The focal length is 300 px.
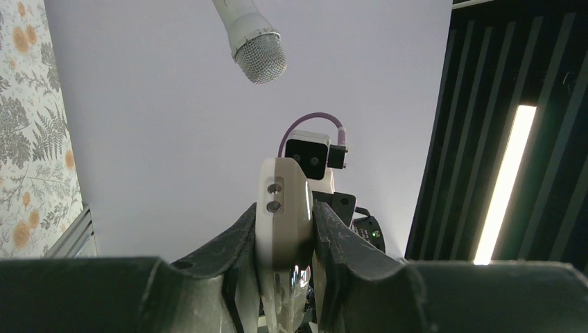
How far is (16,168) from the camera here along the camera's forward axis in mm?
442

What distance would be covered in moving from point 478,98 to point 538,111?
409mm

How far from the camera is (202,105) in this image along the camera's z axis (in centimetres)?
70.7

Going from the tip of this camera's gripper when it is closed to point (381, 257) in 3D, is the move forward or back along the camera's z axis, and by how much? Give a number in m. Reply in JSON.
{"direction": "back", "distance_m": 0.070}

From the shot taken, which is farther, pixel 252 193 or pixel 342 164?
pixel 252 193

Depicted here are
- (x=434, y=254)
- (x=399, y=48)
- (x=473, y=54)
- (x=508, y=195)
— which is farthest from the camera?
(x=434, y=254)

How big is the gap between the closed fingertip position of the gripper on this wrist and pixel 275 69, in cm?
17.1

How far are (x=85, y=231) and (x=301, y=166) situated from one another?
2.068 ft

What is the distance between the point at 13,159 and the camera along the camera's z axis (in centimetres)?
43.5

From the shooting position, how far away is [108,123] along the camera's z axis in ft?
2.17

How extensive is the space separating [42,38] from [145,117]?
0.22m

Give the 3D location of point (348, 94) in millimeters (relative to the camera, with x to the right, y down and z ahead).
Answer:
(142, -201, 798)

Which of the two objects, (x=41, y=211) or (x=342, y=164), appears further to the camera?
(x=41, y=211)

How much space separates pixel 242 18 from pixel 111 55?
0.51 m

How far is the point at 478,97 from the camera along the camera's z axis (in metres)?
2.02

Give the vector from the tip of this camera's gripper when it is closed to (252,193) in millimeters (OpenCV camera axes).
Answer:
(-116, 45, 662)

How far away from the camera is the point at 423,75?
33.13 inches

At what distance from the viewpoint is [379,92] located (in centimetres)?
82.2

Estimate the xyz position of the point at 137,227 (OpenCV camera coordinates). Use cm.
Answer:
(-40.1, 14.8, 75.2)

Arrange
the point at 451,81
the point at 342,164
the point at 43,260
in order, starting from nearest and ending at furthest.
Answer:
1. the point at 43,260
2. the point at 342,164
3. the point at 451,81

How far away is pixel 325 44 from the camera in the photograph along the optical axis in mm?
740

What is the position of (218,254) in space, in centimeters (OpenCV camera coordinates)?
(-2.1, 2.3, 8.1)

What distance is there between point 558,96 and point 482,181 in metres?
0.67

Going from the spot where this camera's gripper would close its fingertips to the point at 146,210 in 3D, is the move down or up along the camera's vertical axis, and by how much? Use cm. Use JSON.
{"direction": "down", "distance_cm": 8.4}

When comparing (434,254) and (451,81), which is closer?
(451,81)

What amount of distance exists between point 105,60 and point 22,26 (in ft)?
0.50

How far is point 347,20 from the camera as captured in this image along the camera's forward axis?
2.417 ft
